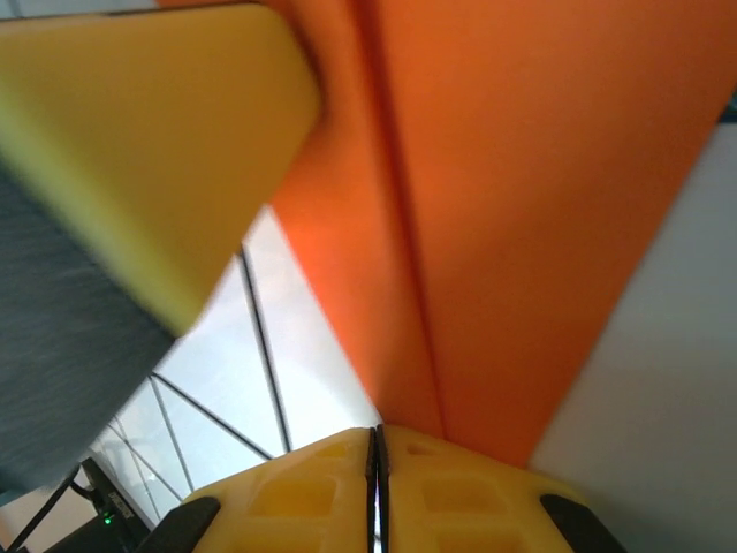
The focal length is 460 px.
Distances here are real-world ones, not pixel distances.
Kindly provide the distance between the spot at pixel <348, 333> and the spot at pixel <103, 469>. 481 mm
Could you estimate how much farther the spot at pixel <103, 469> is from the camera than the spot at pixel <273, 153>? 390 mm
Depth estimate for the spot at pixel <162, 448>, please. 238 mm
the depth at the spot at pixel <348, 333>? 89 mm
Need to know if the spot at pixel <447, 311> is further from the camera than the spot at pixel <172, 20>. Answer yes or no. yes
Depth of the spot at pixel <387, 90> from the viewer? 62 mm
